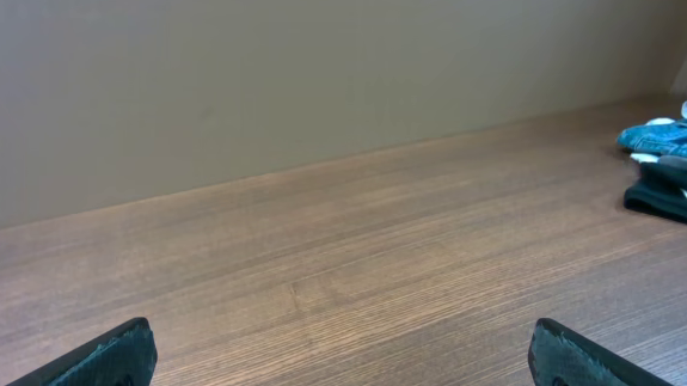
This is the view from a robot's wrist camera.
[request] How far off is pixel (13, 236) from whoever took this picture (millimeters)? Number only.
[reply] 503
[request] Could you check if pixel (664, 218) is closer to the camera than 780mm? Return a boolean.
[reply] true
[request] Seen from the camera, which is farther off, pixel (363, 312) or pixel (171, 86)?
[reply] pixel (171, 86)
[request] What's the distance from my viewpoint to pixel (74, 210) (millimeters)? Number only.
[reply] 546
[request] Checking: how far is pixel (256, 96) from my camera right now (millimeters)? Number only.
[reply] 562
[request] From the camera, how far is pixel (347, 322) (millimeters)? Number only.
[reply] 332
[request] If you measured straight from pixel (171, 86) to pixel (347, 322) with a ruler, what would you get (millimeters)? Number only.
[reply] 392
